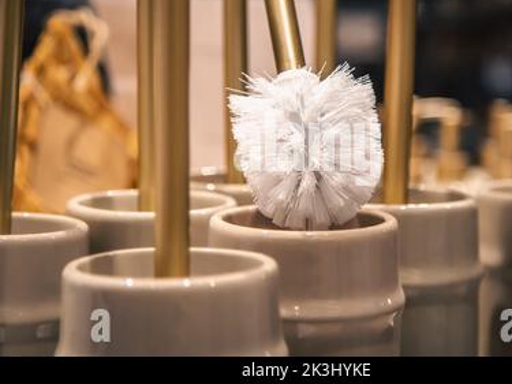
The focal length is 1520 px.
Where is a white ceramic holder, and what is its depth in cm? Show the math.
Location: (171, 305)
Edge pixels: (62, 308), (277, 305)
Span in the image = √((277 − 62)² + (308 − 305)²) = 215 px
Physical span ≈ 9.6 cm
Distance = focal length × physical span / span in the image = 1520 × 9.6 / 215 = 67.9 cm
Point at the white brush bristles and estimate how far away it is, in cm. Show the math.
Location: (309, 145)
Edge pixels: (291, 70), (326, 227)
Span in the image = √((326 − 291)² + (227 − 70)²) = 161 px
Physical span ≈ 8.0 cm
Distance = focal length × physical span / span in the image = 1520 × 8.0 / 161 = 75.5 cm
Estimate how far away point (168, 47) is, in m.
0.685
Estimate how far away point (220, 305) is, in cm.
67.3
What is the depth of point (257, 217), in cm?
79.1
